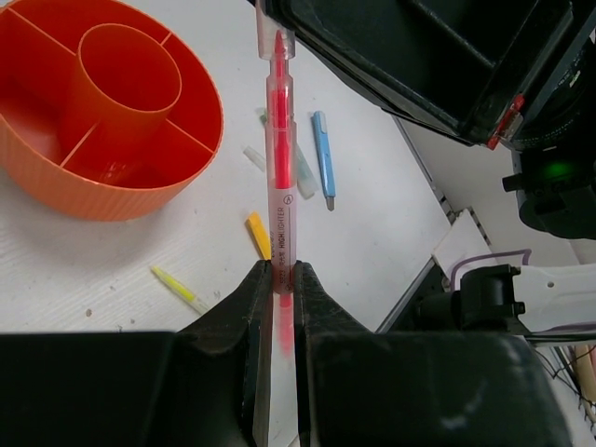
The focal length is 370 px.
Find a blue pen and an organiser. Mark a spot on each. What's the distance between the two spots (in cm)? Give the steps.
Blue pen: pixel (319, 123), depth ≈ 50.3 cm
Organiser: pixel (113, 116), depth ≈ 22.1 cm
Gap in the image plane ≈ 16.1 cm
Depth gap = 50.3 − 22.1 = 28.2 cm
Distance = √(gap in the image plane² + depth gap²) = √(16.1² + 28.2²) = 32.5 cm
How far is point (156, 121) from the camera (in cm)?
24.1
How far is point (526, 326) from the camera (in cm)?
39.9
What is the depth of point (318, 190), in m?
0.47
